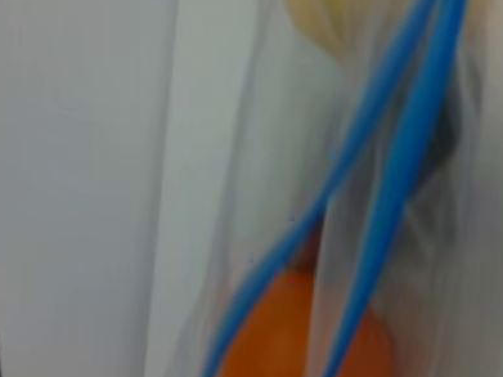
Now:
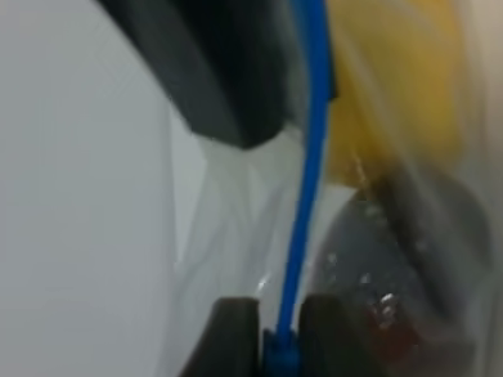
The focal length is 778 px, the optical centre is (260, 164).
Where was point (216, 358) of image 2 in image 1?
on the gripper
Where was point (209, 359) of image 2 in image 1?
on the gripper
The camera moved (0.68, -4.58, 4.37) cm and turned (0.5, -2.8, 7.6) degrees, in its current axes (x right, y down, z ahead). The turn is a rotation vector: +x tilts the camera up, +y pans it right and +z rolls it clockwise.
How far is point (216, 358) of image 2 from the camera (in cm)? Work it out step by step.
In image 1: it moves with the camera, so can't triangulate
Depth ~ 10.0 cm
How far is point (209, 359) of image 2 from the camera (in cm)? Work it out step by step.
In image 1: it moves with the camera, so can't triangulate
Depth ~ 9.9 cm
